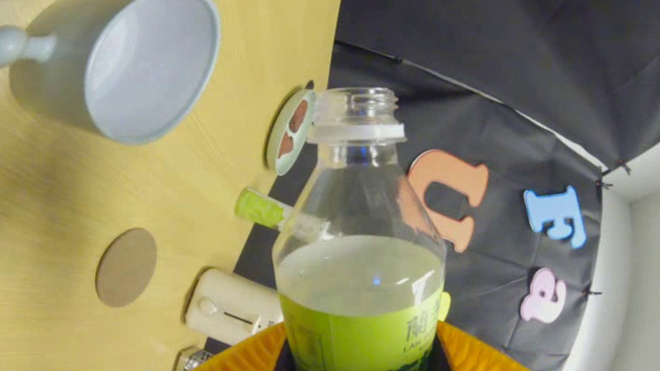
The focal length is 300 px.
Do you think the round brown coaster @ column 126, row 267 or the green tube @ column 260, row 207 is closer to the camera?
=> the round brown coaster
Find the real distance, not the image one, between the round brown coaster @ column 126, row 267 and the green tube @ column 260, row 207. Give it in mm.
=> They're about 292 mm apart.
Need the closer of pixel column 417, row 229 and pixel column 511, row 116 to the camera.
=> Looks like pixel column 417, row 229.
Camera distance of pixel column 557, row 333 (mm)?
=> Approximately 798 mm.
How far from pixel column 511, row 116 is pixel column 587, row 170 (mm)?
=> That's roughly 541 mm.
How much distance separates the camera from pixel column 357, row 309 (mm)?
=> I'd say 88 mm.
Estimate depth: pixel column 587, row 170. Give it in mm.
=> That's 1009 mm.
